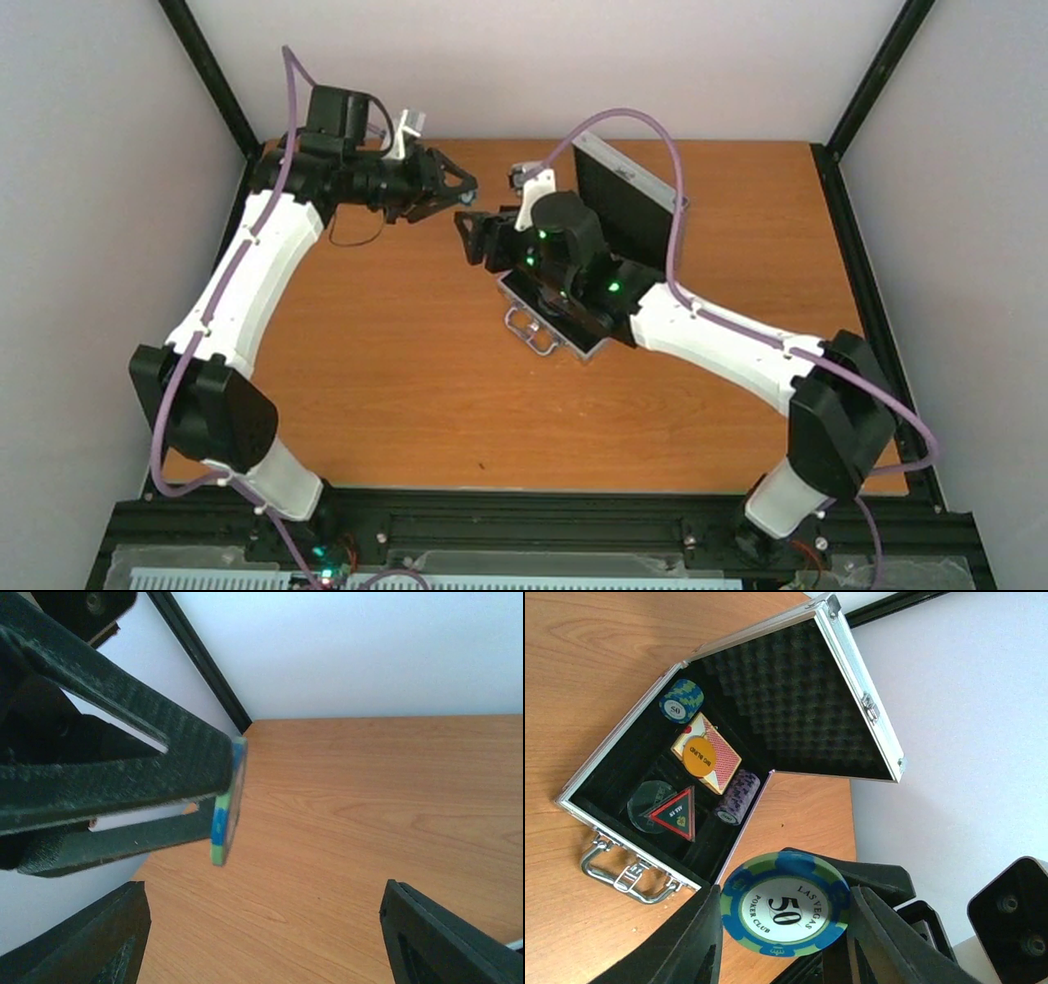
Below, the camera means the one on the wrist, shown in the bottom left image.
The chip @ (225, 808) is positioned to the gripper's left.
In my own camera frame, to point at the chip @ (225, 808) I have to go up.
